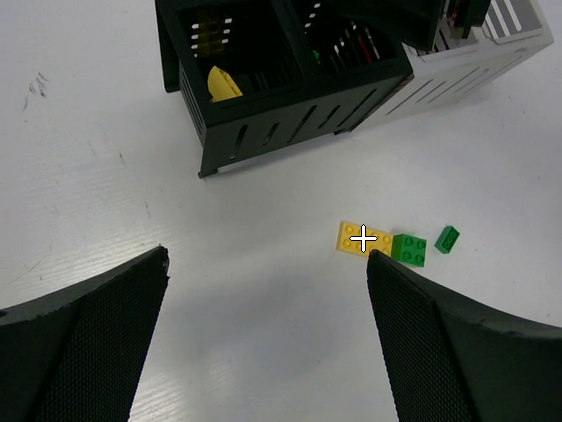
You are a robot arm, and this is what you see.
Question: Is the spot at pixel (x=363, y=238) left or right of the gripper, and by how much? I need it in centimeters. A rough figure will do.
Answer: Right: 10 cm.

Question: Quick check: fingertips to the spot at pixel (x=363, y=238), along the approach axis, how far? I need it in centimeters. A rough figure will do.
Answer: 15 cm.

